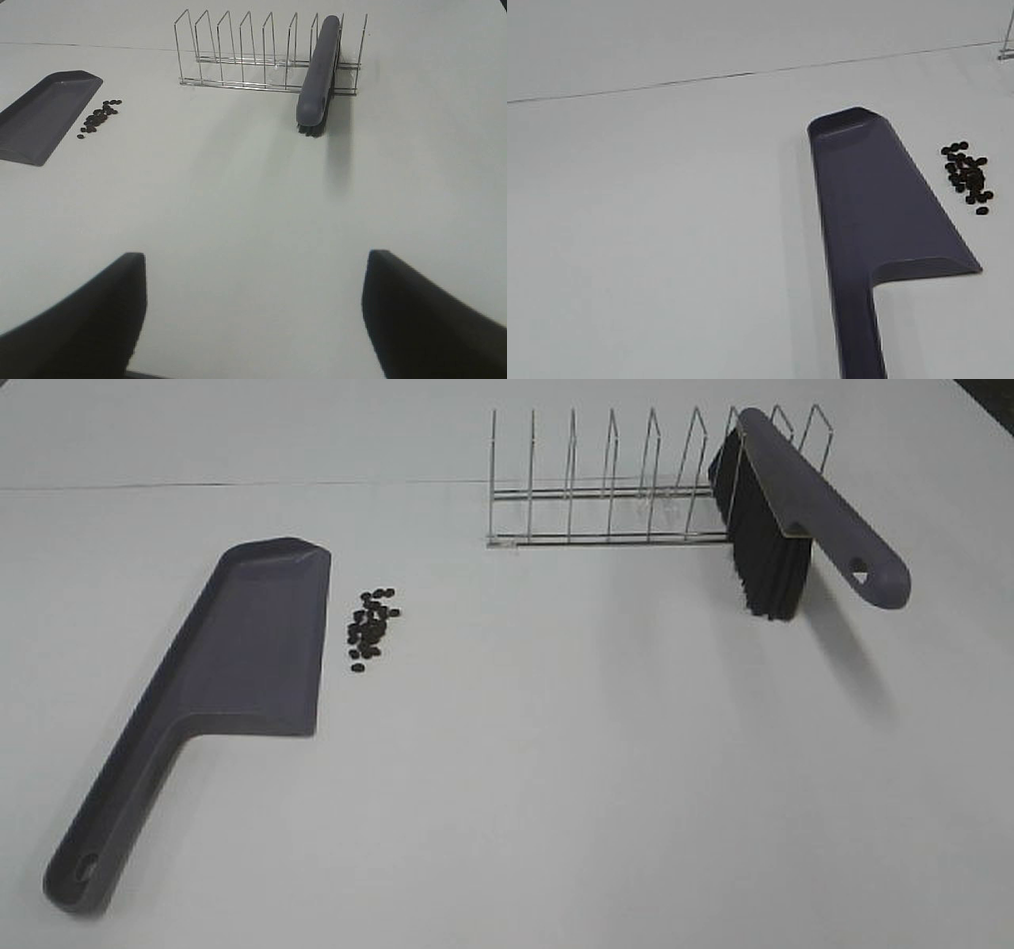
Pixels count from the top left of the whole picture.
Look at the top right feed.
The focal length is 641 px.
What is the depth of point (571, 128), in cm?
59.4
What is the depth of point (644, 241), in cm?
49.6
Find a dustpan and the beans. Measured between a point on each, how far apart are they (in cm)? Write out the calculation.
Dustpan: at (885, 207), depth: about 50.3 cm
Beans: at (970, 180), depth: about 51.5 cm
Gap across the image: about 7.3 cm
Depth gap = 51.5 - 50.3 = 1.2 cm
Straight-line distance = sqrt(gap across the image^2 + depth gap^2) = sqrt(7.3^2 + 1.2^2) = 7.4 cm
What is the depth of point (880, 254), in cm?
47.2
